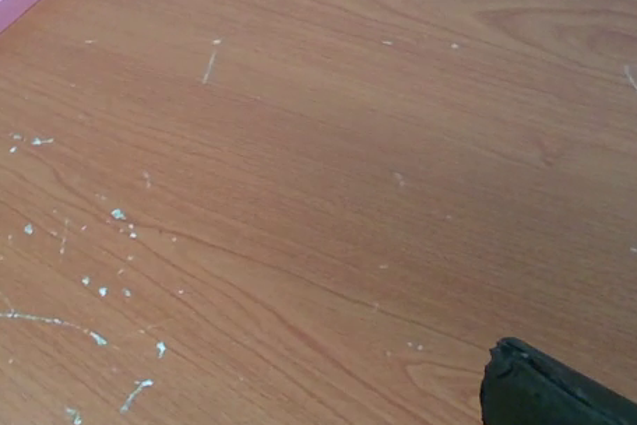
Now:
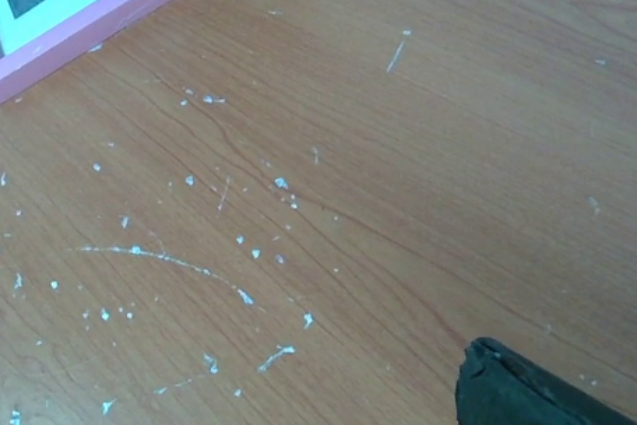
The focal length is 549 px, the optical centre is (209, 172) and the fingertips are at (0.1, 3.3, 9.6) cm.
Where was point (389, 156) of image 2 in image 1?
[215, 167]
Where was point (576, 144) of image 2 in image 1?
[377, 124]
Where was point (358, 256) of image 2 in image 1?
[199, 273]
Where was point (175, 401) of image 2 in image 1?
out of view
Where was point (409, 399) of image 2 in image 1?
[264, 404]
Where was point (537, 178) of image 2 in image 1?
[348, 163]
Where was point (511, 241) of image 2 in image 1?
[334, 228]
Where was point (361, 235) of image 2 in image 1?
[199, 251]
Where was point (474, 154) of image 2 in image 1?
[291, 150]
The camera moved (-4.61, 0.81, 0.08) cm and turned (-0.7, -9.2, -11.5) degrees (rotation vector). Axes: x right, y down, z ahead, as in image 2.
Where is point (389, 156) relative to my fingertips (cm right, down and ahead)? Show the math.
Same point in image 1: (215, 167)
Lens distortion: small
Corrected for the turn = (215, 167) rotated by (0.7, 9.2, 11.5) degrees = (305, 170)
Parallax in x = 305 − 389 = -84 px
Pixels from centre = 305 − 209 = 96 px
Depth = (focal length × move right − pixels from centre × move ahead) ÷ parallax = (549 × (-4.61) − 96 × 0.08) ÷ (-84) = (-2530.89 − 7.68) ÷ (-84) = -2538.57 ÷ (-84) = 30.2 cm
Right of the camera = (x − centre x) × depth ÷ focal length = (389 − 209) × 30.2 ÷ 549 = 9.9 cm
Down from the camera = (y − centre y) × depth ÷ focal length = (156 − 172) × 30.2 ÷ 549 = -0.9 cm
From the fingertips = (right, down, depth) − fingertips = (9.9, -0.9, 30.2) − (0.1, 3.3, 9.6) = (9.8, -4.2, 20.6) cm
Between the fingers? no
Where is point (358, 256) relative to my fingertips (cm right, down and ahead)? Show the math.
Same point in image 1: (199, 273)
Lens distortion: small
Corrected for the turn = (199, 273) rotated by (0.7, 9.2, 11.5) degrees = (268, 272)
Parallax in x = 268 − 358 = -90 px
Pixels from centre = 268 − 209 = 59 px
Depth = (focal length × move right − pixels from centre × move ahead) ÷ parallax = (549 × (-4.61) − 59 × 0.08) ÷ (-90) = (-2530.89 − 4.72) ÷ (-90) = -2535.61 ÷ (-90) = 28.2 cm
Right of the camera = (x − centre x) × depth ÷ focal length = (358 − 209) × 28.2 ÷ 549 = 7.7 cm
Down from the camera = (y − centre y) × depth ÷ focal length = (256 − 172) × 28.2 ÷ 549 = 4.3 cm
From the fingertips = (right, down, depth) − fingertips = (7.7, 4.3, 28.2) − (0.1, 3.3, 9.6) = (7.6, 1.0, 18.6) cm
Between the fingers? no
